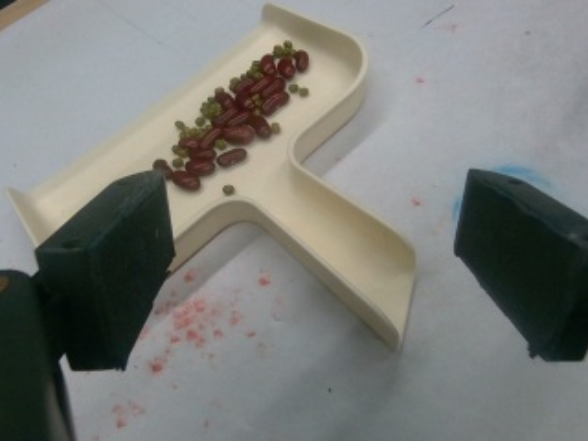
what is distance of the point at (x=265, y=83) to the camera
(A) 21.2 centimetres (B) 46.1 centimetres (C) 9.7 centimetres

A

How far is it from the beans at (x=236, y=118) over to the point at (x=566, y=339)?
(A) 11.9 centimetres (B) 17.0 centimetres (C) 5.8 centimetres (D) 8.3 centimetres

B

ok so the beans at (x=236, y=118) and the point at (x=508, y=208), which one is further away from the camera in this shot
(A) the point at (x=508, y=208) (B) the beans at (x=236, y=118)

B

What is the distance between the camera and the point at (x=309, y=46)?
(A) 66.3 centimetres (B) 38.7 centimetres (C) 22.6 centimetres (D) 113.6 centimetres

C

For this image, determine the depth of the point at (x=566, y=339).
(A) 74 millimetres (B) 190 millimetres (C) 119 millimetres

A

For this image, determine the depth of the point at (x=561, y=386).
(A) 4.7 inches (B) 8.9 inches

A

